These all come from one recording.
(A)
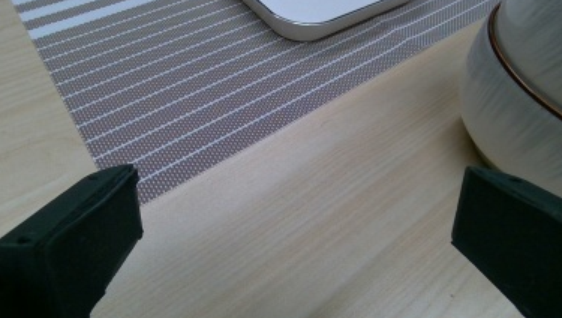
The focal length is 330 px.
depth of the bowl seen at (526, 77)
Approx. 5.1 inches.
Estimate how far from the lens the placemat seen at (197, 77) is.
Approx. 8.1 inches.
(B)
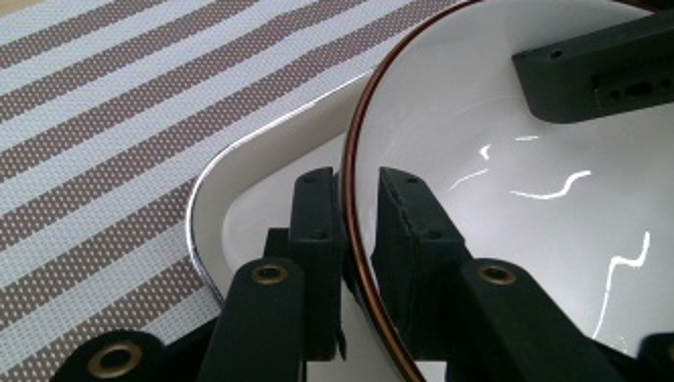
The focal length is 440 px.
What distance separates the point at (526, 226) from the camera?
Approx. 5.8 inches.
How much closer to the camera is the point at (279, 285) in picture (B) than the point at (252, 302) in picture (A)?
2.8 inches.
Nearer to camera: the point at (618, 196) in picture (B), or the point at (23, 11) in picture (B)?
The point at (618, 196) in picture (B).
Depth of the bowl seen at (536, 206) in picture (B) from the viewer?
Approx. 5.8 inches.
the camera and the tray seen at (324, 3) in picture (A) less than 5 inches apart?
Nope.
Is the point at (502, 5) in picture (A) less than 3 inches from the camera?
Nope.
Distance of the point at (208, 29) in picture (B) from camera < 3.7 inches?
Nope.
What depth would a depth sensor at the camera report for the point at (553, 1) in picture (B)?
Approx. 3.9 inches.
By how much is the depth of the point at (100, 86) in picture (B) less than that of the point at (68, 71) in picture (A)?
1.4 inches.
